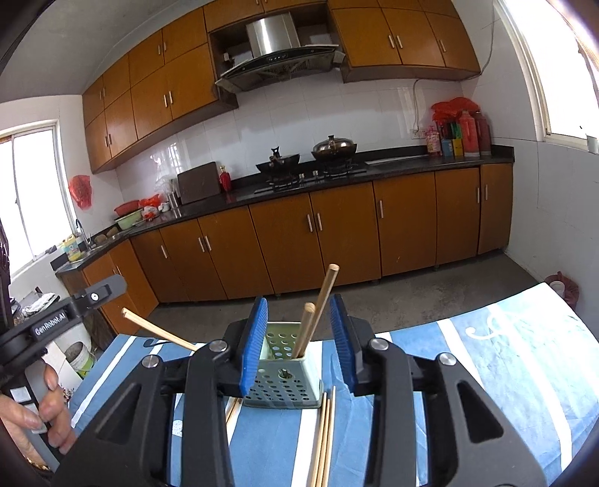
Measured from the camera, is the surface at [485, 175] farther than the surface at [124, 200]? No
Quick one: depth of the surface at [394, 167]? The distance from the camera to the surface at [394, 167] is 4.4 feet.
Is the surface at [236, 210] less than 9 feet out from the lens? Yes
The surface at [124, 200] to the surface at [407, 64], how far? The real-world distance between the surface at [124, 200] and the surface at [407, 64] is approximately 9.9 feet.
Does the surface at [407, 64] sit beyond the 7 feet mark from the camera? No
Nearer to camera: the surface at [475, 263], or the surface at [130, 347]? Looking at the surface at [475, 263] and the surface at [130, 347], the camera sits closer to the surface at [130, 347].
